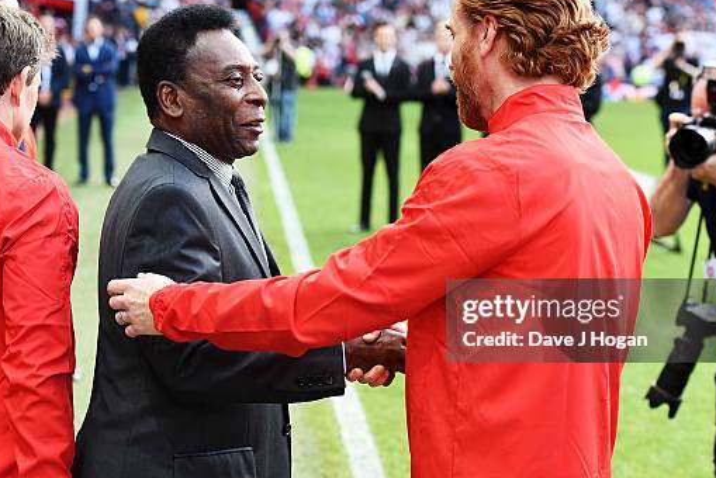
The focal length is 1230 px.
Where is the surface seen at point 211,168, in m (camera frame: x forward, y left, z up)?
(3.12, 0.37, 0.18)

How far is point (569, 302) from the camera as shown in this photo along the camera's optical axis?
260 cm

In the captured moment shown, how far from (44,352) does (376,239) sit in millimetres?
898

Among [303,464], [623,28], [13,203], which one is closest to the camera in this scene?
[13,203]

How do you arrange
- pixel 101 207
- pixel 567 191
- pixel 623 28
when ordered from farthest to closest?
pixel 623 28
pixel 101 207
pixel 567 191

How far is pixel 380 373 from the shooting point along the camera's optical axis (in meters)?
3.21

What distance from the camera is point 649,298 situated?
10.1 meters

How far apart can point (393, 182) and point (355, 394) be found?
20.9ft

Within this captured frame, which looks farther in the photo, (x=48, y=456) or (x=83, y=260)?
(x=83, y=260)

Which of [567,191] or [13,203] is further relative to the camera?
[13,203]

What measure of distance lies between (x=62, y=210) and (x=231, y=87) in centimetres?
52

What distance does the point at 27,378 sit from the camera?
2.88 metres

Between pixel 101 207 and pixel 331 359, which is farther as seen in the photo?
pixel 101 207

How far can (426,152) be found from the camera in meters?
14.6

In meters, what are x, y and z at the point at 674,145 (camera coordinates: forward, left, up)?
(4.15, -1.07, 0.32)

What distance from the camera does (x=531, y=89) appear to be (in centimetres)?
267

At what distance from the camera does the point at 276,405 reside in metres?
3.23

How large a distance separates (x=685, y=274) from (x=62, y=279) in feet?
30.6

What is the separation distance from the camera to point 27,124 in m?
3.43

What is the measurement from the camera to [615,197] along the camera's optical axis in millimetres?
2651

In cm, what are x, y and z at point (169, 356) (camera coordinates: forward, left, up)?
(282, 43, -27)

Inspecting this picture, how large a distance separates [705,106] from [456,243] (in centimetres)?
262

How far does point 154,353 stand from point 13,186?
1.90 ft
